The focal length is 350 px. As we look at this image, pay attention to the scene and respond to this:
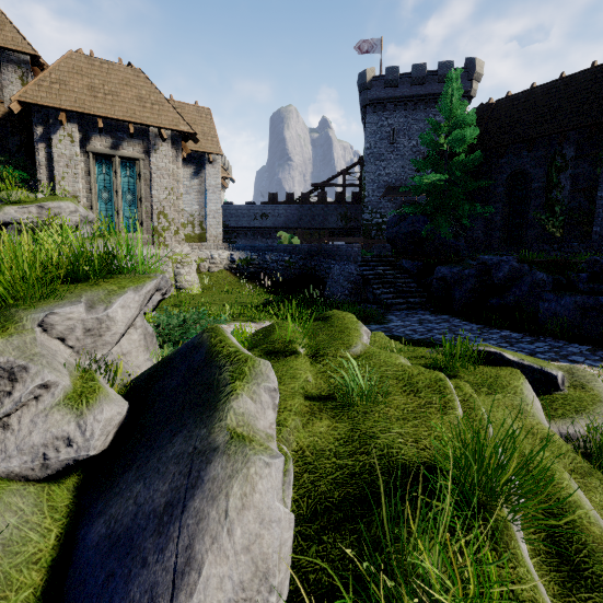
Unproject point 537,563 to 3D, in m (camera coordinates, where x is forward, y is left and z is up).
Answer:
(2.93, -1.93, -2.14)

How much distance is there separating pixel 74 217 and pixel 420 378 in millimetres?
12111

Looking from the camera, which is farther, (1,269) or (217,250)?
(217,250)

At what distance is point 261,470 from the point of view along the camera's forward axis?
7.15ft

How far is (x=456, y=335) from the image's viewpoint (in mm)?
9992

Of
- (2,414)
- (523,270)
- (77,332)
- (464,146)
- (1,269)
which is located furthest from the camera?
(464,146)

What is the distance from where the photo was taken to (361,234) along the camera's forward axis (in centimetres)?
3896

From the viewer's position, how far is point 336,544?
8.82ft

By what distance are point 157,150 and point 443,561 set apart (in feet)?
60.3

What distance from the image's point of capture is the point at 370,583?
227 centimetres

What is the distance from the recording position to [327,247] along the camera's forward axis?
17985mm

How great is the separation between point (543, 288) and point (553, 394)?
6.93 m

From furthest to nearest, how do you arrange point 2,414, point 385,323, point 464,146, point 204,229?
point 204,229 > point 464,146 > point 385,323 > point 2,414

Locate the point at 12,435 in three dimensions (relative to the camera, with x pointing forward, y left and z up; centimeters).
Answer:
(281, 236, -109)

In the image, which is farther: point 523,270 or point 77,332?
point 523,270

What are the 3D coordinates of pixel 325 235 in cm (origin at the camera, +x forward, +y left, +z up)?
(3827, -260, 718)

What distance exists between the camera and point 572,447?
4.79 metres

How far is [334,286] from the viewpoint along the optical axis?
1618cm

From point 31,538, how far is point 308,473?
2233mm

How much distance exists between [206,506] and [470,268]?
1369cm

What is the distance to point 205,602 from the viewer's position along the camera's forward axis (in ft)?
6.04

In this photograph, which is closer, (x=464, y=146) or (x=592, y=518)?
(x=592, y=518)

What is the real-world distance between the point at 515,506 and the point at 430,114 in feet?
134
